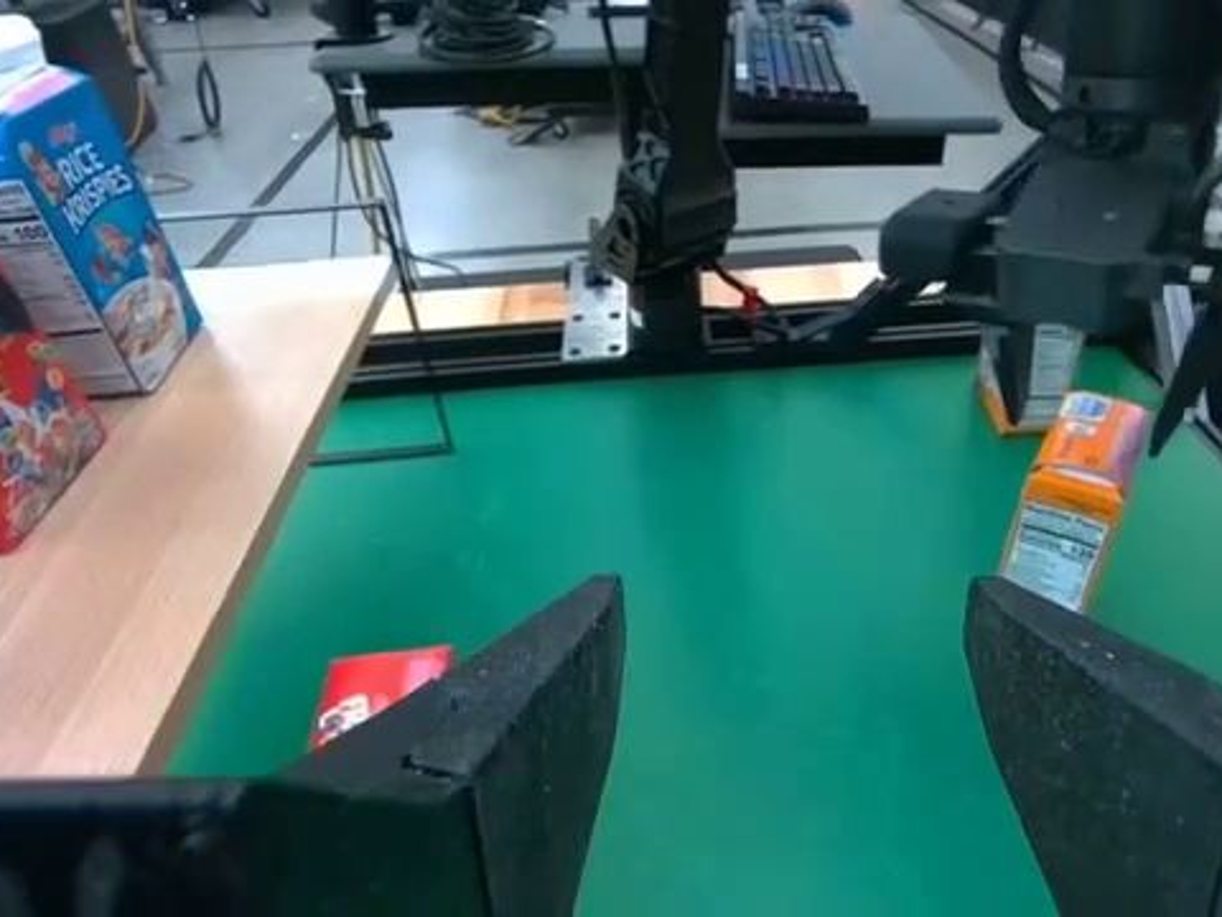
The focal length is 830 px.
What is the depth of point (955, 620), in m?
0.45
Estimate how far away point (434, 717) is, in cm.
6.7
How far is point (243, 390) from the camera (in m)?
0.38
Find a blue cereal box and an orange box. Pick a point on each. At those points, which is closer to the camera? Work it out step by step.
Blue cereal box: pixel (16, 131), depth ≈ 30.7 cm
Orange box: pixel (1075, 495), depth ≈ 35.3 cm
Compare the depths: 30.7 < 35.3
Closer to the camera: blue cereal box
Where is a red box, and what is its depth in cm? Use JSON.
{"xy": [372, 678], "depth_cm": 27.8}
